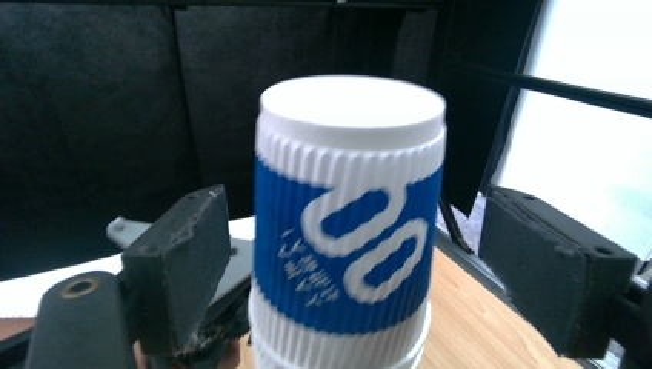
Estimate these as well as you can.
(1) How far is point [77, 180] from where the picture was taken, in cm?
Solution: 106.7 cm
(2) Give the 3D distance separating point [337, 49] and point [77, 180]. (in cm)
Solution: 100.3 cm
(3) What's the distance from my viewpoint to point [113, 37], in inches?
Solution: 37.4 in
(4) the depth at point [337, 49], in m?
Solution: 1.275 m
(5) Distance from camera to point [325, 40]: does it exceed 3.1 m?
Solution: no
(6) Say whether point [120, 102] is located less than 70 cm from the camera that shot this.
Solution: no
